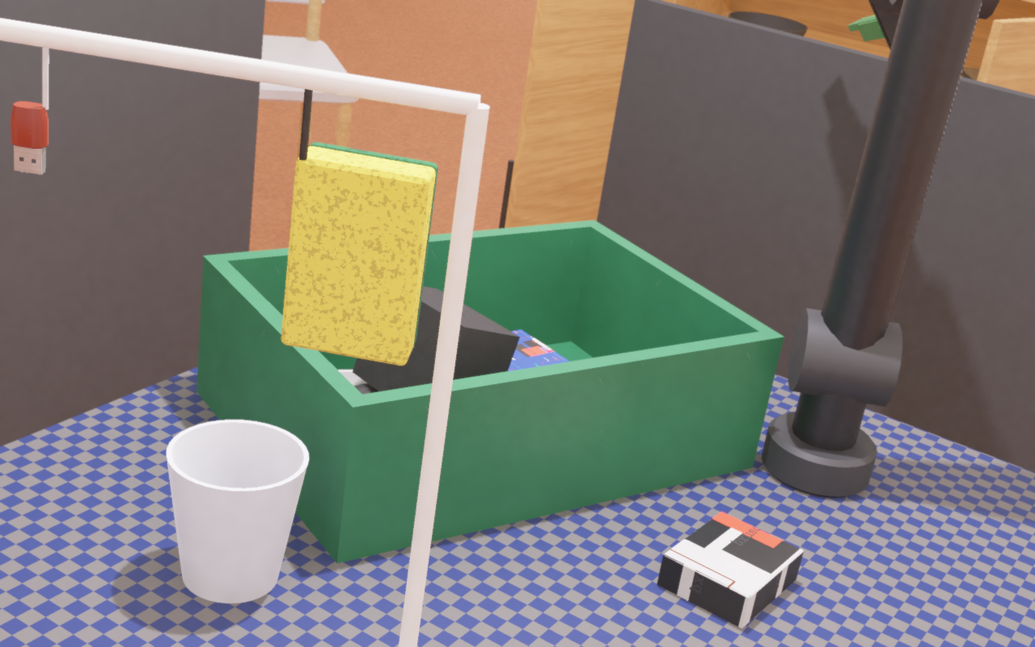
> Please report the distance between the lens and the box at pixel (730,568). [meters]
0.948
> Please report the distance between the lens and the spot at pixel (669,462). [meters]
1.080
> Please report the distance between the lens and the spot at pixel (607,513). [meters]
1.043
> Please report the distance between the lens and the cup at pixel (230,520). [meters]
0.842
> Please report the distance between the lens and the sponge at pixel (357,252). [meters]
0.589
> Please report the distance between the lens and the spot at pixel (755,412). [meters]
1.112
